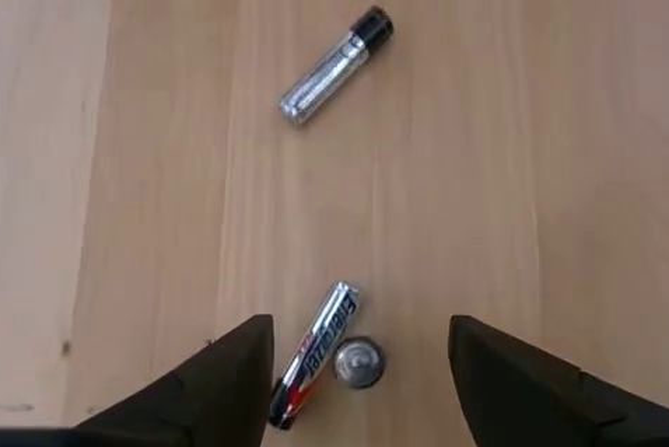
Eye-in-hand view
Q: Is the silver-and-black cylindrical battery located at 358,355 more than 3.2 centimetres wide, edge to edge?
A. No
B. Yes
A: A
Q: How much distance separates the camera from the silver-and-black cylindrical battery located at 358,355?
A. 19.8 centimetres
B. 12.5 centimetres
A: B
